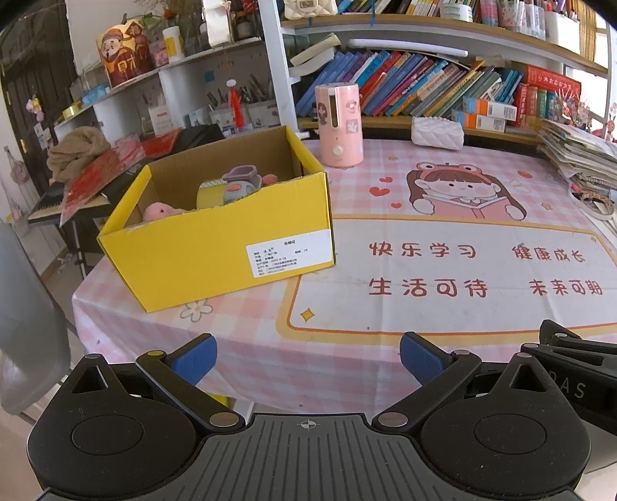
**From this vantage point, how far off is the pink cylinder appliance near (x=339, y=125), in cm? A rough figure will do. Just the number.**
48

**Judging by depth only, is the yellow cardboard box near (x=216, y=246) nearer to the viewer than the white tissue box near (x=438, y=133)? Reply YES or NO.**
YES

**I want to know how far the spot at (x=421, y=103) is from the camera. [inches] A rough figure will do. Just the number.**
26

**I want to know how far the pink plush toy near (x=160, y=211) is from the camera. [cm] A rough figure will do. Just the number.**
34

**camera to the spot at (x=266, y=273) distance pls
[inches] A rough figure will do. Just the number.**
12

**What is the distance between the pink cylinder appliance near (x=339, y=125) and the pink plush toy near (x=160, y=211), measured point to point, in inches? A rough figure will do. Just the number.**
14

